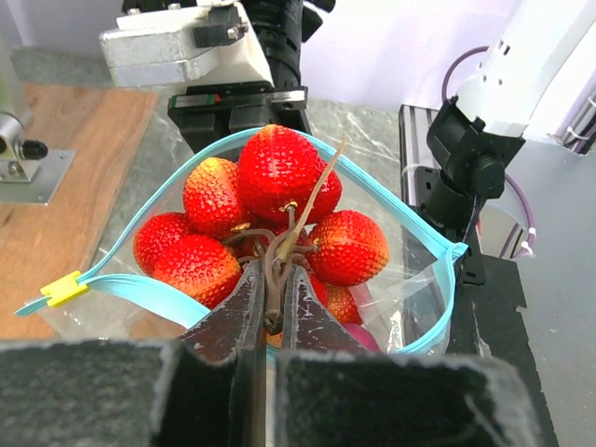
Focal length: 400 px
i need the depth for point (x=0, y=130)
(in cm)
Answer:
41.3 cm.
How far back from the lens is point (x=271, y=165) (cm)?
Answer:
15.4 cm.
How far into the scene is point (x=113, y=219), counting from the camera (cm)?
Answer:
45.1 cm.
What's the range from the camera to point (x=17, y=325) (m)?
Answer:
0.337 m.
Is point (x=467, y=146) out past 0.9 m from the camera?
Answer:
No.
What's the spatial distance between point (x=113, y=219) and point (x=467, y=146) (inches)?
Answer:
15.1 in.
